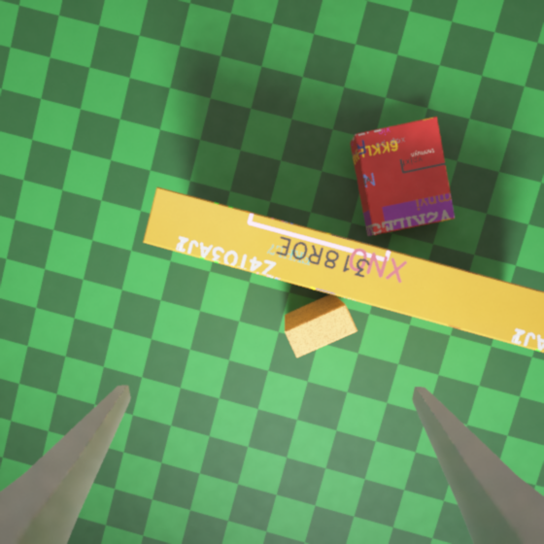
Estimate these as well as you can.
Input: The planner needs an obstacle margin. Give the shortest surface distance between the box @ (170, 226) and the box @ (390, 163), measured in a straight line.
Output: 14mm
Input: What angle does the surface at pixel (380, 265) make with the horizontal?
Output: 0°
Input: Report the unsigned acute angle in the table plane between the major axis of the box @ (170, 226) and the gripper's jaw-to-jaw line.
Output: 15°
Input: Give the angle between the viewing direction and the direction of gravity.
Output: 4°
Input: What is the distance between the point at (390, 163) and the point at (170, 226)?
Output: 164mm
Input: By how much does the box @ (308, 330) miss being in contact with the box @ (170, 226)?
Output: 7mm
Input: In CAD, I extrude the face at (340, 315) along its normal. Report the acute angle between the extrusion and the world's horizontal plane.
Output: 90°
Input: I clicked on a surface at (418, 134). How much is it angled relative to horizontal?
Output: 0°
